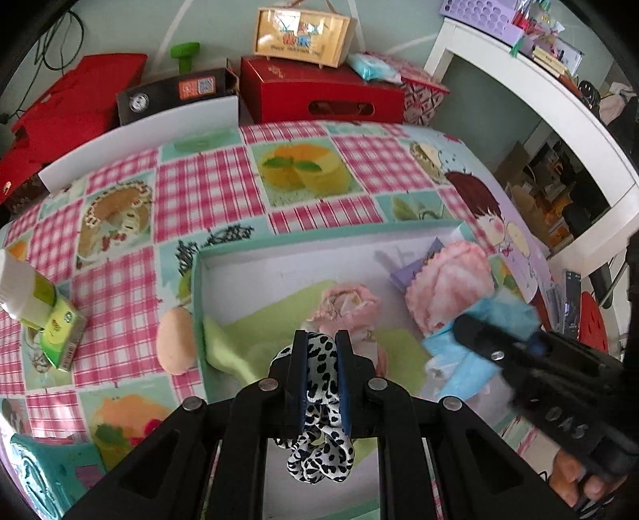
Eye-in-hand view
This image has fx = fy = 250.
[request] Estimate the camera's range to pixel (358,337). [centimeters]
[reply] 16.0 cm
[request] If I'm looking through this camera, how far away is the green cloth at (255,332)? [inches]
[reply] 7.3 in
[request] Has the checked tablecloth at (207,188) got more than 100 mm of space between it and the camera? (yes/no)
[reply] Yes
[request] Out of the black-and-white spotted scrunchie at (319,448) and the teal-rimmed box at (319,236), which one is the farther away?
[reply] The teal-rimmed box
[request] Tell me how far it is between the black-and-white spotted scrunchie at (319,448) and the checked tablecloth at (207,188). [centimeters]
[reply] 26.4 cm
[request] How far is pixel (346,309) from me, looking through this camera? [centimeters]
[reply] 17.9 cm
